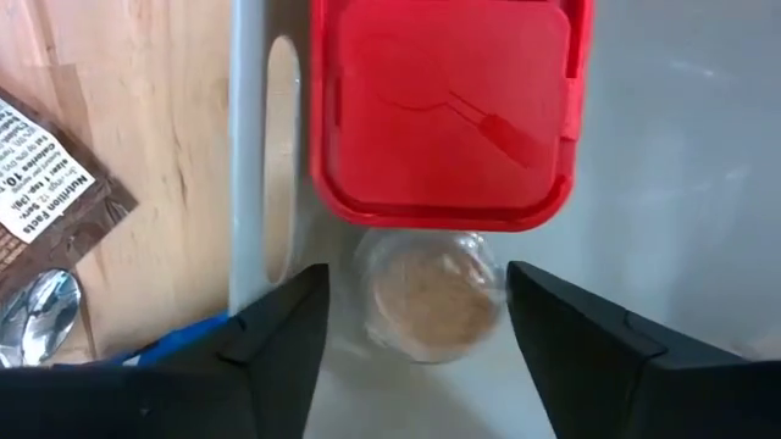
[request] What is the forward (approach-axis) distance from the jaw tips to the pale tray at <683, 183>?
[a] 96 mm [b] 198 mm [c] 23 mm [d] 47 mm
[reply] d
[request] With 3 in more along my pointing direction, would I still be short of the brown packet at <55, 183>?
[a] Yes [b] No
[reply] b
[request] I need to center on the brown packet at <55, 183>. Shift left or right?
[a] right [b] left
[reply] b
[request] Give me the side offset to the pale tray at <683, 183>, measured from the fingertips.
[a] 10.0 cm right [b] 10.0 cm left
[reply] a
